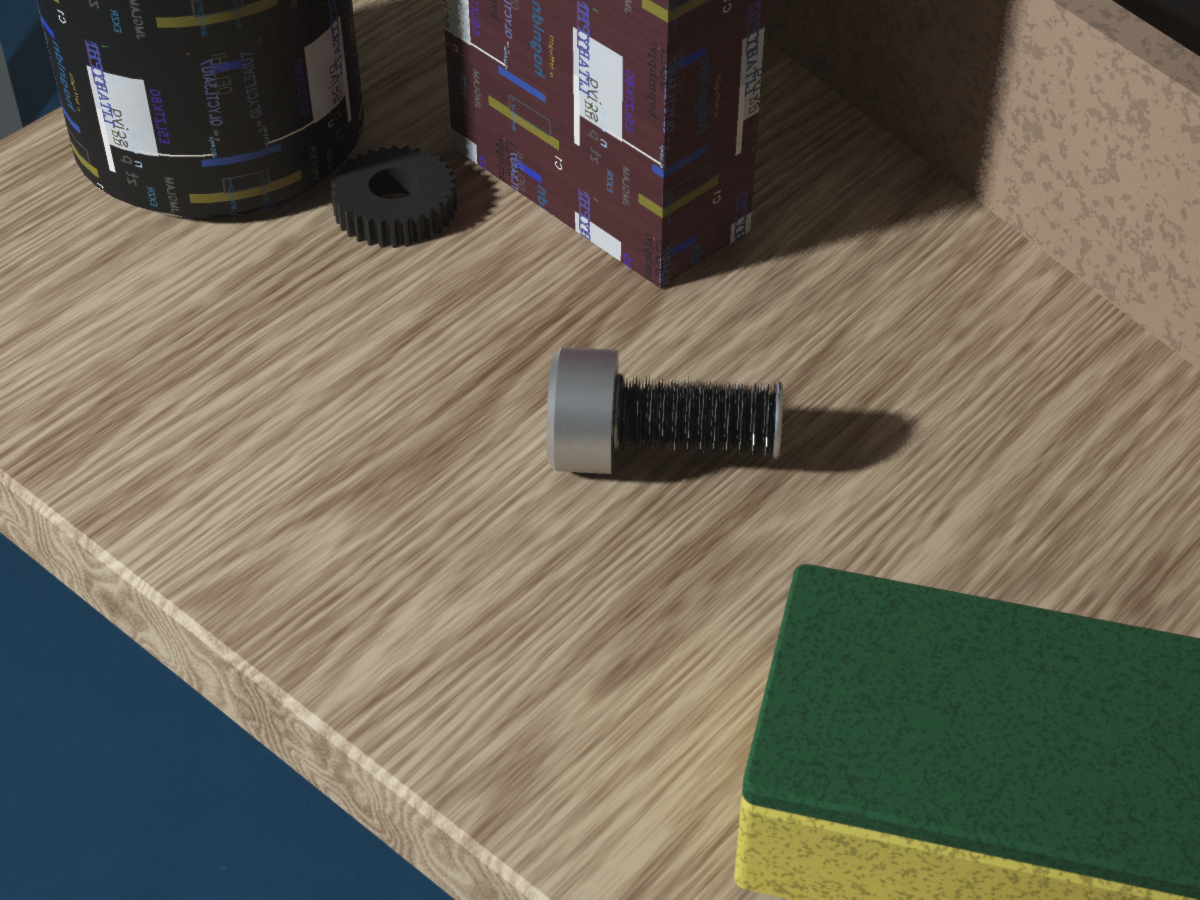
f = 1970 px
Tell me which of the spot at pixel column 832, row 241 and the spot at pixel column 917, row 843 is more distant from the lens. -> the spot at pixel column 832, row 241
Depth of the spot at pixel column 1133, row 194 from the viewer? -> 51.6 centimetres
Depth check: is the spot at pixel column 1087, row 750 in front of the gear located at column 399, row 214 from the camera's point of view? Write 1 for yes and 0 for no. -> 1
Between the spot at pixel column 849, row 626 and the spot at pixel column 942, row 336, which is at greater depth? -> the spot at pixel column 942, row 336
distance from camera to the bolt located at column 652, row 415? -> 48.3 centimetres
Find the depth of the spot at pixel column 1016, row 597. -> 46.8 centimetres
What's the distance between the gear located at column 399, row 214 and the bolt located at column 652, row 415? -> 11.5 centimetres
